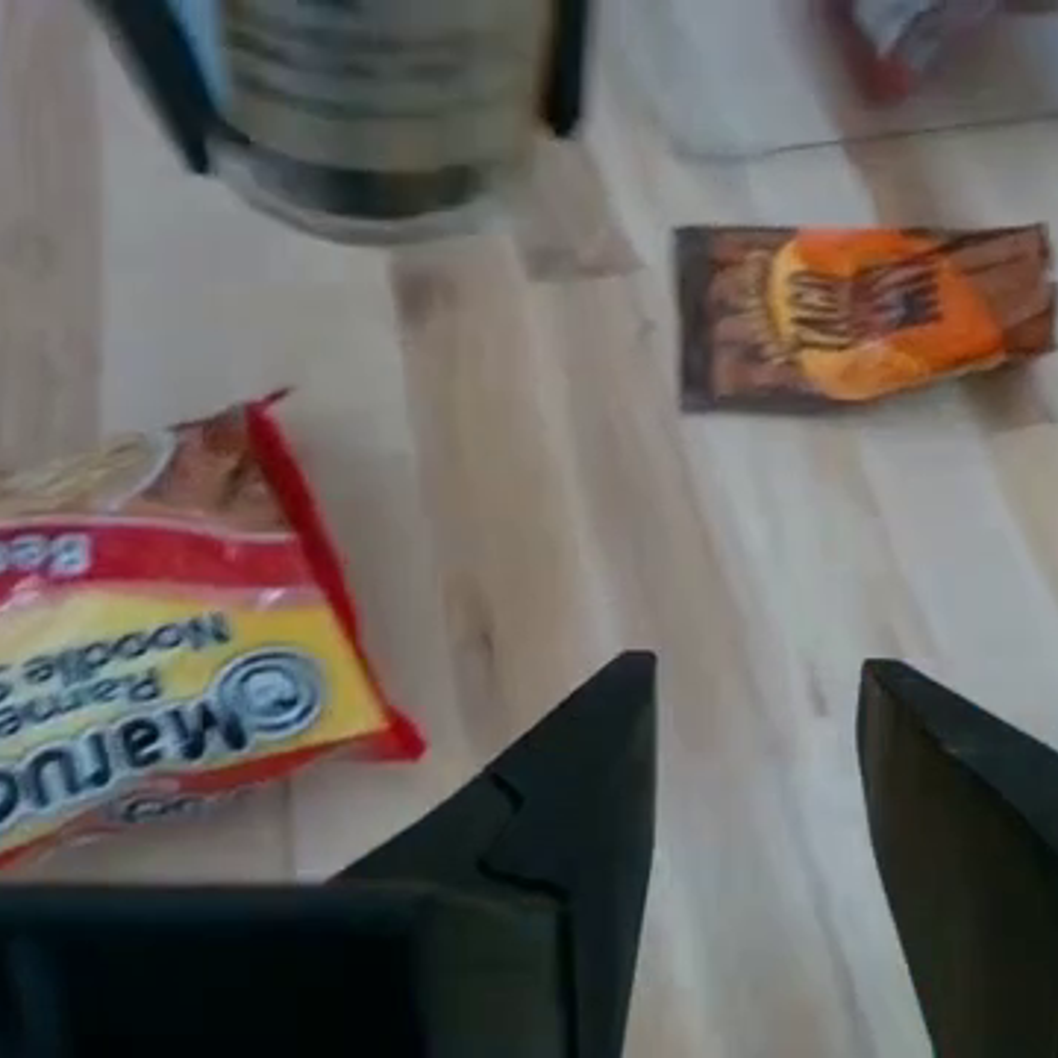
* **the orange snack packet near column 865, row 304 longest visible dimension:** 11.8 cm
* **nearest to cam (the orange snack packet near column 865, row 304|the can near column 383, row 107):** the can
